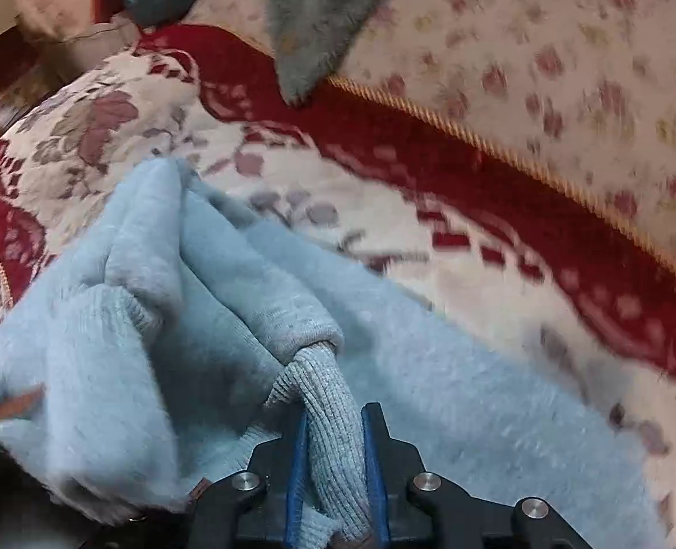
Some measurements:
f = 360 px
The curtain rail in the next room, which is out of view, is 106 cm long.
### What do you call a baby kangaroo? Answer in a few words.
A joey

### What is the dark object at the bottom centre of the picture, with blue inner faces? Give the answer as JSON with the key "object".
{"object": "gripper"}

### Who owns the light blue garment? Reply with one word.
Unknown

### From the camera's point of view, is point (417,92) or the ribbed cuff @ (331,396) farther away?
point (417,92)

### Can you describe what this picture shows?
A black and blue gripper is at a ribbed part of a light blue fleecy garment lying on a cream and dark red floral cover.

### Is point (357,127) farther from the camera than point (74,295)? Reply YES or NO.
YES

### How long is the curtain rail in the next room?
106 cm

